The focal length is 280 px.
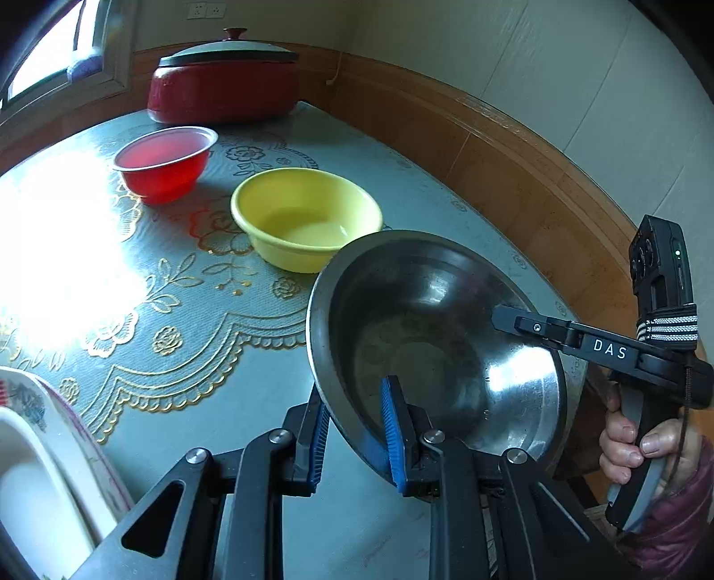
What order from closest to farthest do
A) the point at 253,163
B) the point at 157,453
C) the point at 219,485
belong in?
the point at 219,485 → the point at 157,453 → the point at 253,163

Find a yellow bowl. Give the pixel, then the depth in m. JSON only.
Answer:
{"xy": [308, 219], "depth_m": 0.233}

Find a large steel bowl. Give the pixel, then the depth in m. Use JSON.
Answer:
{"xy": [429, 339], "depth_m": 0.183}

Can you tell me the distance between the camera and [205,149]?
19.4cm

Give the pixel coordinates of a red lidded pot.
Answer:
(223, 85)

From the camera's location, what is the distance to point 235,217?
0.17 metres

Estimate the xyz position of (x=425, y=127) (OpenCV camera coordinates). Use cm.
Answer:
(33.6, -84.7, 105.7)

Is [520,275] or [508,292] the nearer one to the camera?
[508,292]

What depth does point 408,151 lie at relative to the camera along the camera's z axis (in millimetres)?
1189

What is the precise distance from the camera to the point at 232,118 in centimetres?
35.3

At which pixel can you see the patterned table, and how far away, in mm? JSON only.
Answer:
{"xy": [188, 312], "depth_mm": 163}

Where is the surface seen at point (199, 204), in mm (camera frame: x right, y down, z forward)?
(-153, -104, 229)

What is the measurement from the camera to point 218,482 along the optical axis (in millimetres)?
61

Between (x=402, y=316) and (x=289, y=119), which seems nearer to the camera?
(x=402, y=316)

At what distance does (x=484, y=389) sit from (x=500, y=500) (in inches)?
4.85

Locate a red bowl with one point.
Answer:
[163, 163]

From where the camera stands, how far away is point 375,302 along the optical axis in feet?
0.54

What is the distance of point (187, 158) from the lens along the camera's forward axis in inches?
7.06

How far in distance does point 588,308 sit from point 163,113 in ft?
4.53

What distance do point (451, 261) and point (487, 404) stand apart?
3.98 inches

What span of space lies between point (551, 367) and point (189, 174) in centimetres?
33.4

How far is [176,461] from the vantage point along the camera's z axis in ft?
0.36
